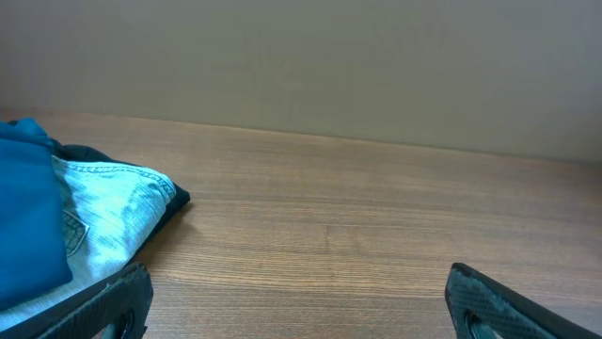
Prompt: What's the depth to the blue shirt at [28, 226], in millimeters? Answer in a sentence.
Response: It's 219 mm away.

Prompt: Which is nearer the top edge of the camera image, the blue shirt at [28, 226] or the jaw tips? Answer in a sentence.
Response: The blue shirt at [28, 226] is closer to the top edge than the jaw tips.

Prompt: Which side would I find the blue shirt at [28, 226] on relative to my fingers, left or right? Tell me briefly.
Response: Left, no doubt.

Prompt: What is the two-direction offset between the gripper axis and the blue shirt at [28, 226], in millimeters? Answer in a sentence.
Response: It's 197 mm left and 61 mm down in the gripper's frame.

